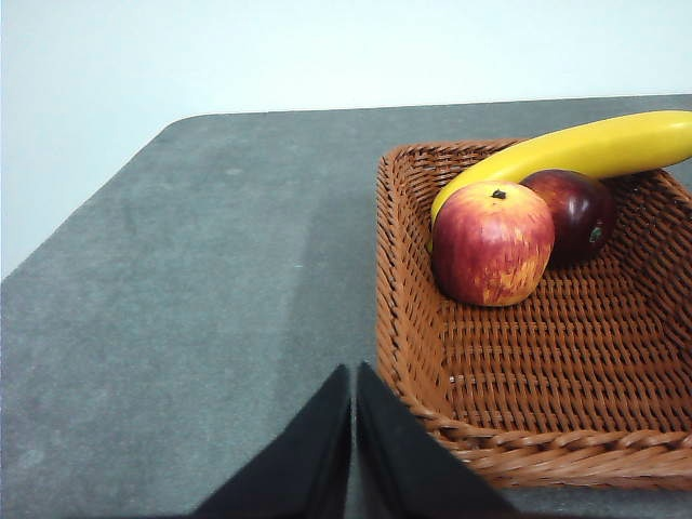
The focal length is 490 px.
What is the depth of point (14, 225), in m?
0.788
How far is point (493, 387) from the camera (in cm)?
25.6
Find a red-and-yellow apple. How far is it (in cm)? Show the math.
Position in the image: (493, 231)
Opposite edges: (490, 305), (495, 182)
Size in the image = sqrt((495 - 490)^2 + (305 - 182)^2) = 123 px
True size: about 7.4 cm
Distance from the camera = focal length * true size / size in the image = 490 * 7.4 / 123 = 29.5 cm
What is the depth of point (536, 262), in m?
0.278
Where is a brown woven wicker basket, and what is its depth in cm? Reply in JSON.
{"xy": [563, 386], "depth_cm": 25.5}
